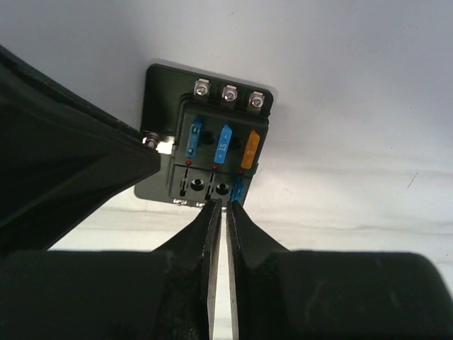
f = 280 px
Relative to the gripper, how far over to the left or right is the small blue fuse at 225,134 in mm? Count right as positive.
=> +4
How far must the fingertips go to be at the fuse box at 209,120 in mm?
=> 45
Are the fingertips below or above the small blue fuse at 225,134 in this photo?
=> below
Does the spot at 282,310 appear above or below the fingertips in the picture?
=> below
